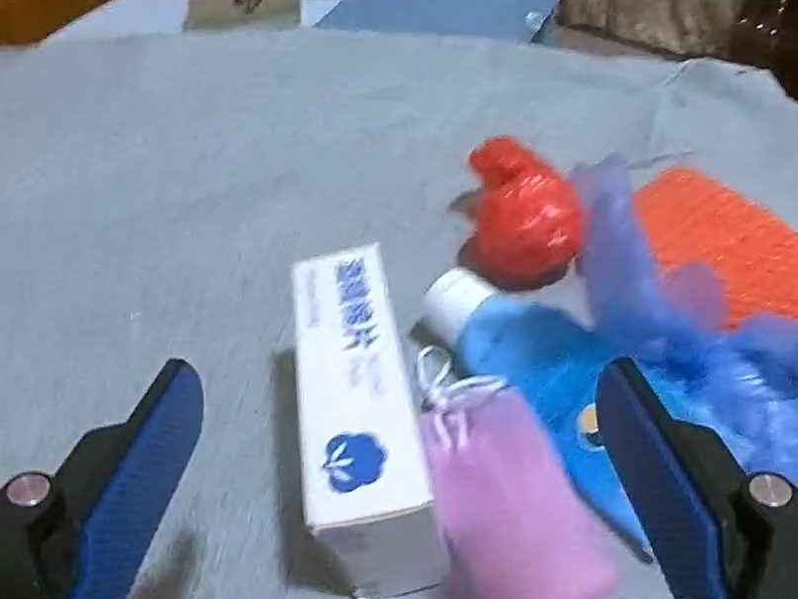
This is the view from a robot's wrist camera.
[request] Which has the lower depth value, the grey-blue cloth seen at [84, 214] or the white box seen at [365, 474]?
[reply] The white box.
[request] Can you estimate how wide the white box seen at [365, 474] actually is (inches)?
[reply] Approx. 1.2 inches.
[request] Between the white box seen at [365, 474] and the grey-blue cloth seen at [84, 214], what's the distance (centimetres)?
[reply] Approx. 27.1 centimetres.
